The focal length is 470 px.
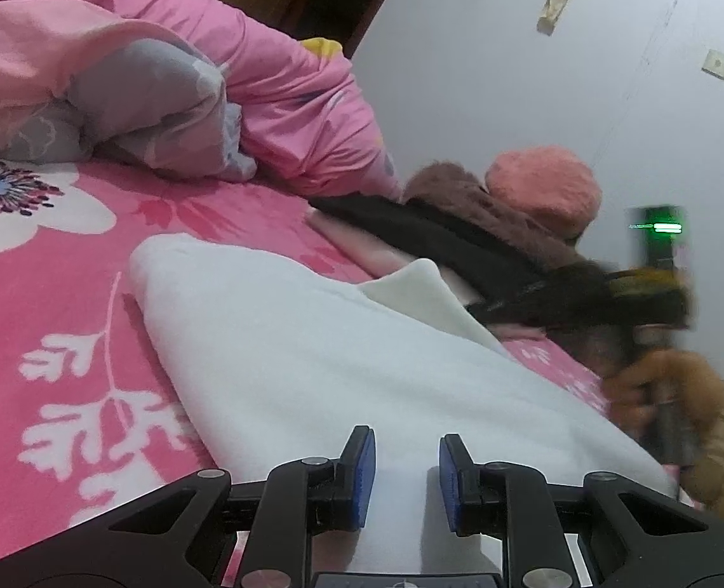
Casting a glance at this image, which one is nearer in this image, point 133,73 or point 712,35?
point 133,73

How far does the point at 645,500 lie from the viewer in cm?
7.3

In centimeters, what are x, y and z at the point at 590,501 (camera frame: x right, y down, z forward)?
(4.4, 4.0, 7.9)

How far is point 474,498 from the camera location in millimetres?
94

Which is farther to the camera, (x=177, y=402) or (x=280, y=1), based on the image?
(x=280, y=1)

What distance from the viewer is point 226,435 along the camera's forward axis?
14.7 centimetres

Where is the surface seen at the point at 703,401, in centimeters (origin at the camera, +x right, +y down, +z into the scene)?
(21.9, 6.6, 24.3)

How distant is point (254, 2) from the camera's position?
2.13 m

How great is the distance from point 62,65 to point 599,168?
1347 millimetres

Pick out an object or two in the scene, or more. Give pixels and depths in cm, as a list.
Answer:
- white fleece garment [310, 360]: 18.7 cm
- pink floral bedsheet [25, 328]: 17.7 cm
- salmon hat [539, 182]: 72.5 cm

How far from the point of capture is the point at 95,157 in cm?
45.6

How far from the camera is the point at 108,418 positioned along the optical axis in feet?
0.51

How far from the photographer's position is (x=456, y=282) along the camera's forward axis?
1.565 feet

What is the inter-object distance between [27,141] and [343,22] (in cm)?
232.6

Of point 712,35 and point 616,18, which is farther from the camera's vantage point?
point 616,18

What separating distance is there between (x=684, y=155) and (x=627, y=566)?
1.42m

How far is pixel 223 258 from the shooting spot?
9.34 inches

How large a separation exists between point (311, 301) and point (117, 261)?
0.495 ft
